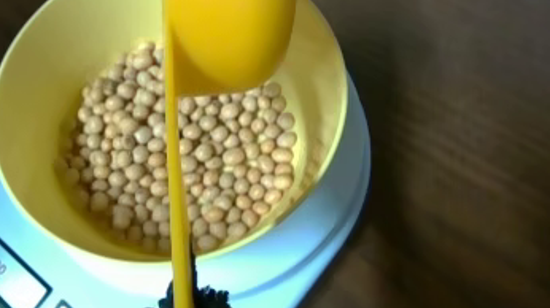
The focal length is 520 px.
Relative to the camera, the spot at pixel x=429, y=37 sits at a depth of 27.8cm.
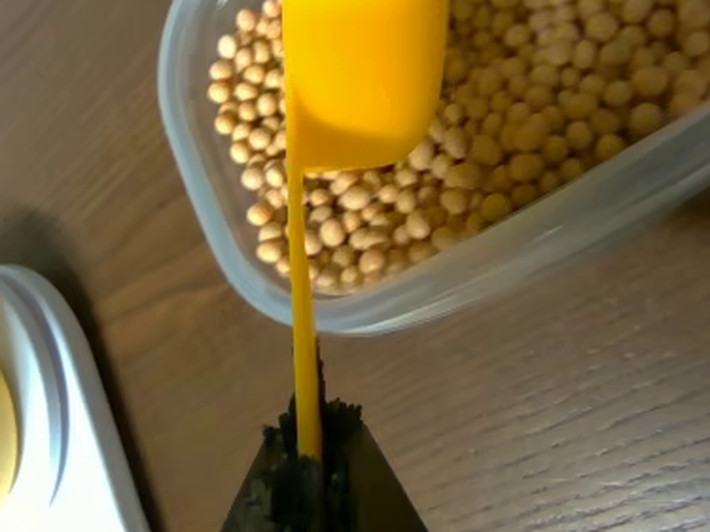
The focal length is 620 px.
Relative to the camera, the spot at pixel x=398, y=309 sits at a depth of 14.3cm.
